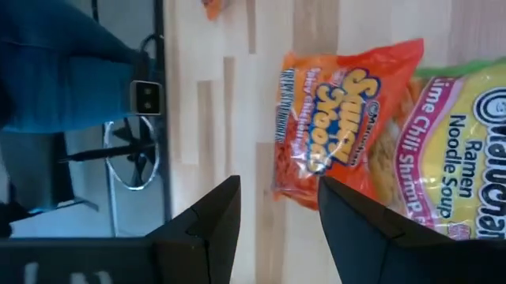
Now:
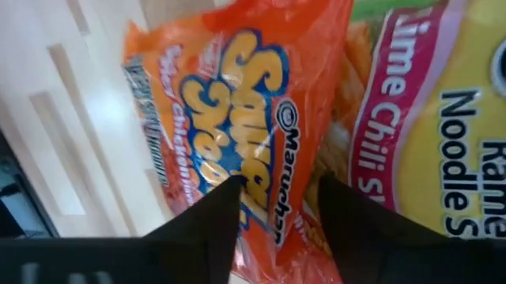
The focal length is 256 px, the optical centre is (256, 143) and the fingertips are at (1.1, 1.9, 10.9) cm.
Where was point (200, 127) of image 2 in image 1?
[321, 109]
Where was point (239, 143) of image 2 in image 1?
[341, 119]
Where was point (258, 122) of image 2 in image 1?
[356, 110]
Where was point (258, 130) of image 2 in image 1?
[355, 114]
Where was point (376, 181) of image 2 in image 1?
[410, 156]
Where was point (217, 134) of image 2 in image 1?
[330, 113]
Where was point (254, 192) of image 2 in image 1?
[342, 148]
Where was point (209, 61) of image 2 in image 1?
[336, 78]
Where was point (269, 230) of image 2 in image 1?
[348, 164]
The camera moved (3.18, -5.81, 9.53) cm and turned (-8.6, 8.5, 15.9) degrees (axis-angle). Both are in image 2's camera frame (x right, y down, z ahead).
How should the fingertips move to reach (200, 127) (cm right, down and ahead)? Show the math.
In image 1: (321, 109)
Lens distortion: small
With the camera's turn undone = (321, 109) rotated by (8.6, -8.5, -15.9) degrees = (267, 59)
Parallax in y = 59 - 127 = -68 px
Pixels from centre = 59 - 143 = -84 px
Depth = (focal length * move down - pixels from centre * move ahead) / parallax = (256 * (-5.81) - (-84) * 9.53) / (-68) = (-1487.36 - (-800.52)) / (-68) = -686.84 / (-68) = 10.1 cm
Right of the camera = (x - centre x) * depth / focal length = (200 - 256) * 10.1 / 256 = -2.2 cm
Down from the camera = (y - centre y) * depth / focal length = (127 - 143) * 10.1 / 256 = -0.6 cm
From the fingertips = (right, down, depth) - fingertips = (-2.2, -0.6, 10.1) - (1.1, 1.9, 10.9) = (-3.3, -2.5, -0.8) cm
Between the fingers? no
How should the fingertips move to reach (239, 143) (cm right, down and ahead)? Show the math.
In image 1: (341, 119)
Lens distortion: small
With the camera's turn undone = (341, 119) rotated by (8.6, -8.5, -15.9) degrees = (288, 64)
Parallax in y = 64 - 143 = -79 px
Pixels from centre = 64 - 143 = -79 px
Depth = (focal length * move down - pixels from centre * move ahead) / parallax = (256 * (-5.81) - (-79) * 9.53) / (-79) = (-1487.36 - (-752.87)) / (-79) = -734.49 / (-79) = 9.3 cm
Right of the camera = (x - centre x) * depth / focal length = (239 - 256) * 9.3 / 256 = -0.6 cm
Down from the camera = (y - centre y) * depth / focal length = (143 - 143) * 9.3 / 256 = 0.0 cm
From the fingertips = (right, down, depth) - fingertips = (-0.6, 0.0, 9.3) - (1.1, 1.9, 10.9) = (-1.7, -1.9, -1.6) cm
Between the fingers? no
